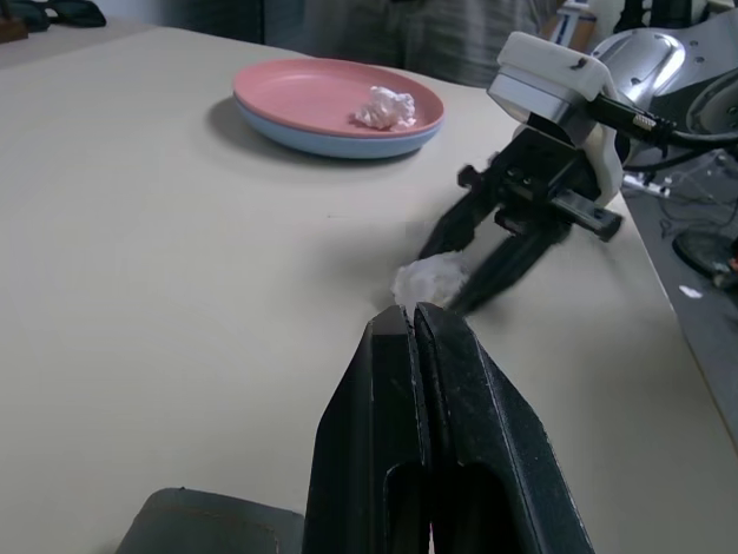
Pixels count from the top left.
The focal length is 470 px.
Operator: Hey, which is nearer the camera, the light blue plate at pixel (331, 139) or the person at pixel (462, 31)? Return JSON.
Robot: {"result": "light blue plate"}
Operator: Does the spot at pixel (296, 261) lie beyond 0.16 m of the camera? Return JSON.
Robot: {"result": true}
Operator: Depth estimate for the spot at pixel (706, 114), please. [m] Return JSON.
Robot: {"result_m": 0.249}
